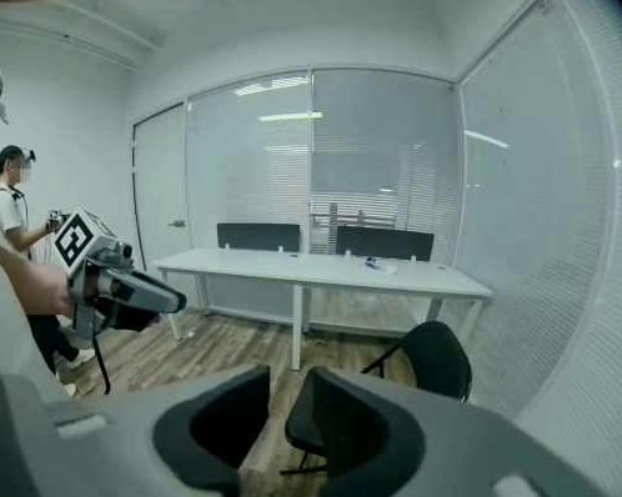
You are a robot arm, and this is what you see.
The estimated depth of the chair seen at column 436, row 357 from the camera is 46 centimetres.
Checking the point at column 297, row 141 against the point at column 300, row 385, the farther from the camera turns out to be the point at column 297, row 141.
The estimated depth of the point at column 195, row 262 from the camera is 123 centimetres.
